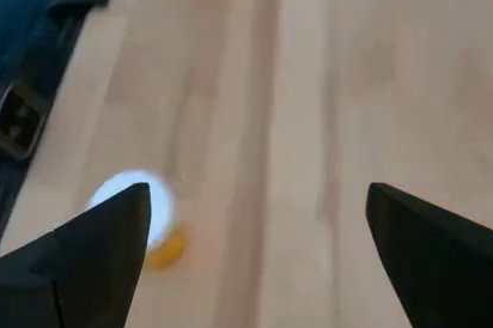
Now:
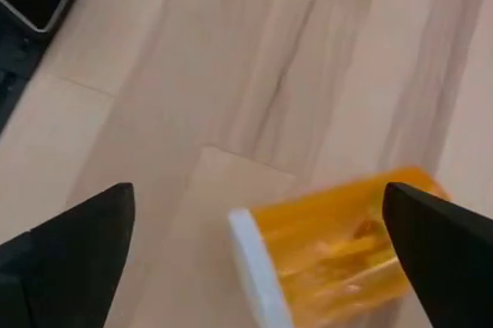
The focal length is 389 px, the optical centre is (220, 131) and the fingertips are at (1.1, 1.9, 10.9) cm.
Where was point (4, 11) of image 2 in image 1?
[3, 147]
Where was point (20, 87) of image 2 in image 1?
[16, 192]
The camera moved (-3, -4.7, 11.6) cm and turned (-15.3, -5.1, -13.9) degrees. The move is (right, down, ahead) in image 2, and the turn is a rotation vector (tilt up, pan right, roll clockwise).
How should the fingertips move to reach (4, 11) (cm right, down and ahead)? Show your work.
In image 1: (3, 147)
Lens distortion: small
Corrected for the turn = (3, 147) rotated by (15.3, 5.1, 13.9) degrees = (53, -5)
Shift in x = 53 − 4 = 49 px
Pixels from centre = 53 − 220 = -167 px
Depth = (focal length × move right − pixels from centre × move ahead) / shift = (389 × (-3) − (-167) × 11.6) / 49 = (-1167 − (-1937.2)) / 49 = 770.2 / 49 = 15.7 cm
Right of the camera = (x − centre x) × depth / focal length = (4 − 220) × 15.7 / 389 = -8.7 cm
Down from the camera = (y − centre y) × depth / focal length = (11 − 131) × 15.7 / 389 = -4.8 cm
Offset = (right, down, depth) − fingertips = (-8.7, -4.8, 15.7) − (1.1, 1.9, 10.9) = (-9.8, -6.7, 4.8) cm
If I closed now, would that point be between the fingertips? no
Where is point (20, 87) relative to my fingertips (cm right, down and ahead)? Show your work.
In image 1: (16, 192)
Lens distortion: small
Corrected for the turn = (16, 192) rotated by (15.3, 5.1, 13.9) degrees = (60, 43)
Shift in y = 43 − 87 = -44 px
Pixels from centre = 43 − 131 = -88 px
Depth = (focal length × move down − pixels from centre × move ahead) / shift = (389 × (-4.7) − (-88) × 11.6) / (-44) = (-1828.3 − (-1020.8)) / (-44) = -807.5 / (-44) = 18.4 cm
Right of the camera = (x − centre x) × depth / focal length = (20 − 220) × 18.4 / 389 = -9.5 cm
Down from the camera = (y − centre y) × depth / focal length = (87 − 131) × 18.4 / 389 = -2.1 cm
Offset = (right, down, depth) − fingertips = (-9.5, -2.1, 18.4) − (1.1, 1.9, 10.9) = (-10.6, -4.0, 7.5) cm
If I closed now, would that point be between the fingertips? no
